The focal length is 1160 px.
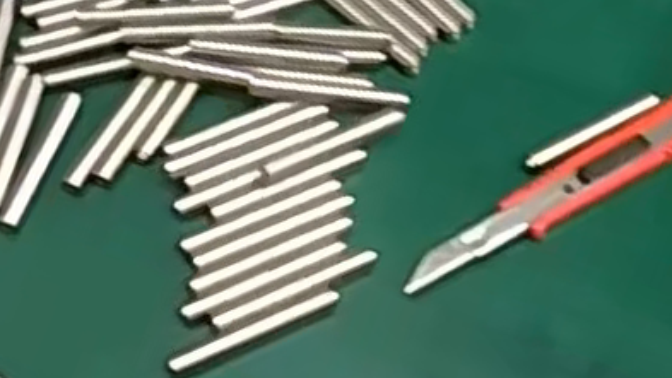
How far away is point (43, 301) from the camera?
15.70 inches

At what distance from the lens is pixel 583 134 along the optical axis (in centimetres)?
42.1

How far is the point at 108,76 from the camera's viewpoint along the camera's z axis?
44.9 cm

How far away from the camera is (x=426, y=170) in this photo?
1.377 ft

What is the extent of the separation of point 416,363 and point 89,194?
0.436 feet

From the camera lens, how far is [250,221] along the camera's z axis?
1.343ft

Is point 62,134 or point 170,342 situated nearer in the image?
point 170,342

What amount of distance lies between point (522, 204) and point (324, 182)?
0.071m

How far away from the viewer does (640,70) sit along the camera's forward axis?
0.450 metres

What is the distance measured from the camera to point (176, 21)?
1.504ft

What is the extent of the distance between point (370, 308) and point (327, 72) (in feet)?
0.328

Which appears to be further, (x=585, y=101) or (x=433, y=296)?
(x=585, y=101)

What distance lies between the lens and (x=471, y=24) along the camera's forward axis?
18.09 inches

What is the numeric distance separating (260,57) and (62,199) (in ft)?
0.297

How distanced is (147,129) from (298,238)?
0.074 meters

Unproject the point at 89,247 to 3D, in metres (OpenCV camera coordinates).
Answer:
(-0.084, 0.020, 0.410)

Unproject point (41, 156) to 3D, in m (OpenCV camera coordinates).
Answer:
(-0.105, -0.012, 0.432)

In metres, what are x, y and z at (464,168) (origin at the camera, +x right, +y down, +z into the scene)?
(0.047, -0.007, 0.419)

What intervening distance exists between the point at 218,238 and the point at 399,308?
6.8 centimetres

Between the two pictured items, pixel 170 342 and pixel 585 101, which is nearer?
pixel 170 342

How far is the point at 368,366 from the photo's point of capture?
0.381 metres
